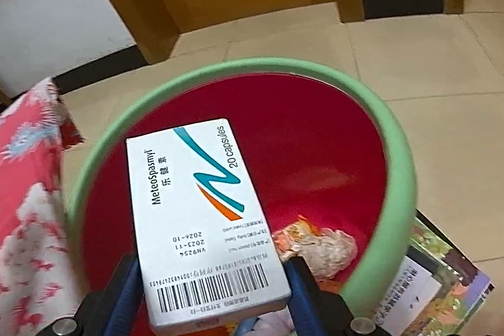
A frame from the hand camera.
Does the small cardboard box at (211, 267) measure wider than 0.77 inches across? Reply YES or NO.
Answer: YES
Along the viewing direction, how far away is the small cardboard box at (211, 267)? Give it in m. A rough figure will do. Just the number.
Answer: 0.11
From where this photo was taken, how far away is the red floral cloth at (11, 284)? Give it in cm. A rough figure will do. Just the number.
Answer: 19
